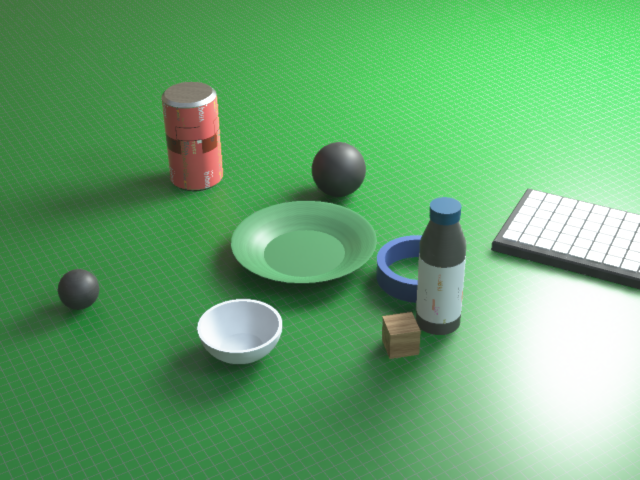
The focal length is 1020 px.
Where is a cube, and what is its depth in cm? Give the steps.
Pixel: (400, 335)
Edge pixels: (398, 314), (404, 356)
Span in pixels = sqrt((404 - 398)^2 + (356 - 314)^2) = 42 px
True span ≈ 4.2 cm
Distance from the camera = focal length * true span / span in pixels = 1020 * 4.2 / 42 = 102.0 cm
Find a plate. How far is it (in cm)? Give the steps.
Pixel: (303, 241)
Edge pixels: (231, 242), (376, 242)
Span in pixels = 376 - 231 = 145 px
True span ≈ 16.2 cm
Distance from the camera = focal length * true span / span in pixels = 1020 * 16.2 / 145 = 114.0 cm
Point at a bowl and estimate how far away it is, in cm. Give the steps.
Pixel: (240, 330)
Edge pixels: (198, 331), (280, 331)
Span in pixels = 280 - 198 = 82 px
True span ≈ 8.1 cm
Distance from the camera = focal length * true span / span in pixels = 1020 * 8.1 / 82 = 100.8 cm
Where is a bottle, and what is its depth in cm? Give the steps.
Pixel: (441, 269)
Edge pixels: (419, 264), (464, 267)
Span in pixels = sqrt((464 - 419)^2 + (267 - 264)^2) = 45 px
True span ≈ 4.4 cm
Distance from the camera = focal length * true span / span in pixels = 1020 * 4.4 / 45 = 99.7 cm
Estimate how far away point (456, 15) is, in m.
1.74
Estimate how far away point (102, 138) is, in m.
1.39
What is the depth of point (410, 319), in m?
1.01
